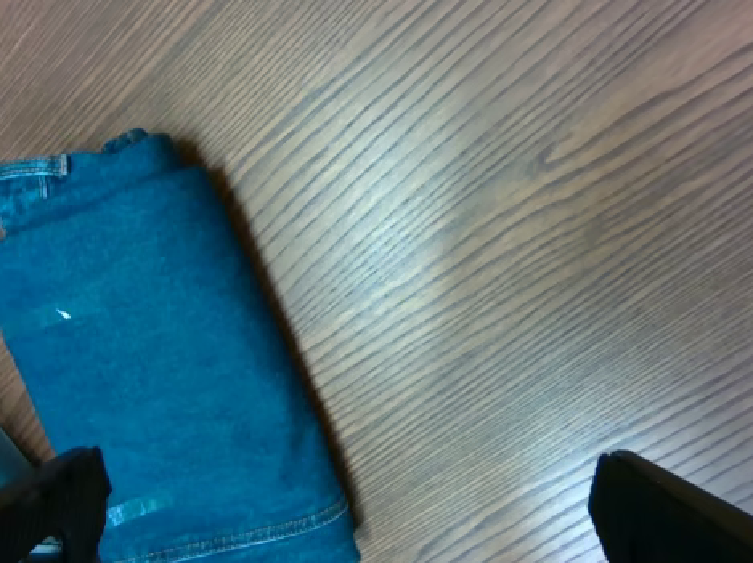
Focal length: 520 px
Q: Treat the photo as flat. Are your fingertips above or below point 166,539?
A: In the photo, the fingertips are above point 166,539.
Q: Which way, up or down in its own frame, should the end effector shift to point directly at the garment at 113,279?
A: Move down.
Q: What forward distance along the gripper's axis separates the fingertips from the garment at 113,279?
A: 211 millimetres ahead.
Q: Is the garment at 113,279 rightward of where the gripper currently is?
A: No.
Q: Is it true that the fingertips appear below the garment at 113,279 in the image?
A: Yes.
